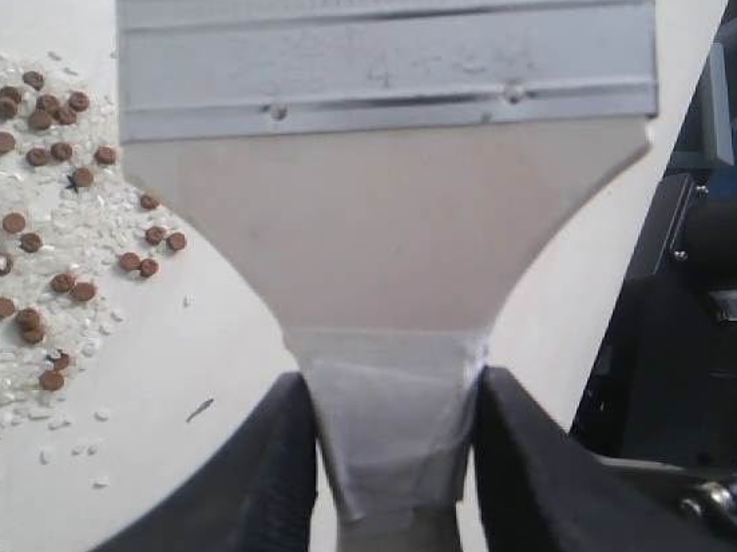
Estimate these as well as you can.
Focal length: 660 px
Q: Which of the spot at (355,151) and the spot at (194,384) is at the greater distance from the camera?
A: spot at (194,384)
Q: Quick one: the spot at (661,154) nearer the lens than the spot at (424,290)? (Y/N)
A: N
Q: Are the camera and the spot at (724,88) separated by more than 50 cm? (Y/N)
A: Y
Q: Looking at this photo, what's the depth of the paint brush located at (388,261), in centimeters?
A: 9.6
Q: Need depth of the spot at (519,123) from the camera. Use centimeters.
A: 9.0
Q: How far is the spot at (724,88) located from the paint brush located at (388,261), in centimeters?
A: 107.4
